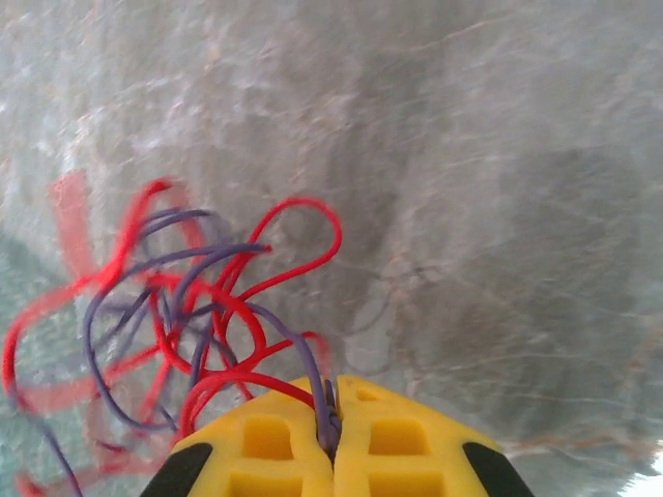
**Question:** Find the depth of the surface at (519, 410).
**Answer:** It's roughly 3.9 inches from the lens.

**Question:** distance from the surface at (583, 68) to the surface at (205, 134)?
**Answer:** My estimate is 4.3 inches.

**Question:** depth of the surface at (205, 134)
**Answer:** About 5.3 inches from the camera.

**Question:** From where this photo was taken, how far away is the surface at (583, 68)?
**Answer:** I'd say 3.4 inches.

**Question:** What's the straight distance from the surface at (519, 410) over to the surface at (512, 84)?
**Answer:** I'd say 3.1 inches.

